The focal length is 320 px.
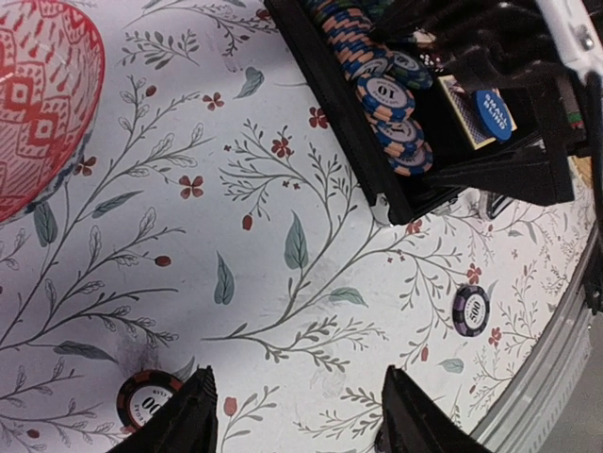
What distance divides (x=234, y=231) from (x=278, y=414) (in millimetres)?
105

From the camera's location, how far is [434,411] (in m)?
0.065

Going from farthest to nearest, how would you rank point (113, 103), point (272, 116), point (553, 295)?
point (553, 295), point (272, 116), point (113, 103)

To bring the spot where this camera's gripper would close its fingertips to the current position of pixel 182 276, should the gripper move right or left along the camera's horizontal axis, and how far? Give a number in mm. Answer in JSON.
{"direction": "left", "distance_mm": 60}

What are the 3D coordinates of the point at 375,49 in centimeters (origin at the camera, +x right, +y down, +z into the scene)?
(4.7, -10.5, 17.2)

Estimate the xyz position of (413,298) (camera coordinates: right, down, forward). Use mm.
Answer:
(77, 51, 202)

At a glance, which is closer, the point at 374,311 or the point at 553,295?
the point at 374,311

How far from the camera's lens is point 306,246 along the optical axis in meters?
0.181

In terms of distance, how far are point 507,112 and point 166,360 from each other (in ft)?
1.013

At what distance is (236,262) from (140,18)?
174 millimetres

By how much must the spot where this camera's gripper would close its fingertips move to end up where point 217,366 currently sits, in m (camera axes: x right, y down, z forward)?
(-0.043, 0.023, 0.058)

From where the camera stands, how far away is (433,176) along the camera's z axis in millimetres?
170

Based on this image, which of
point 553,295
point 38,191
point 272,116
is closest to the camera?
point 38,191

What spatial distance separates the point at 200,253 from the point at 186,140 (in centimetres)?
6.3

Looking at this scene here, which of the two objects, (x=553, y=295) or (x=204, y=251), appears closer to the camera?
(x=204, y=251)

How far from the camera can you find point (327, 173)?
0.195 meters

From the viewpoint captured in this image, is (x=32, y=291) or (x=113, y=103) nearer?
(x=32, y=291)

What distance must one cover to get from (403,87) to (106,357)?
0.236 m

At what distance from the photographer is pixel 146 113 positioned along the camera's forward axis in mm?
162

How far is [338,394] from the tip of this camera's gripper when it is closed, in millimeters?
96

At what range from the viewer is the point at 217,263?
0.162 m

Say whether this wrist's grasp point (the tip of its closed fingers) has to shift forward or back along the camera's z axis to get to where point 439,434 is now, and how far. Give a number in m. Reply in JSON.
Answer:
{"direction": "back", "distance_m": 0.038}

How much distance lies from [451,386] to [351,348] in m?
0.100

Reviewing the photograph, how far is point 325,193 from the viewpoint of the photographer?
192mm

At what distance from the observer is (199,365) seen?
5.86 inches

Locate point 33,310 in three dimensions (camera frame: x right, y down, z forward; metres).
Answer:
(-0.136, 0.045, 0.122)

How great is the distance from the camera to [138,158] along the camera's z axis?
0.156 m
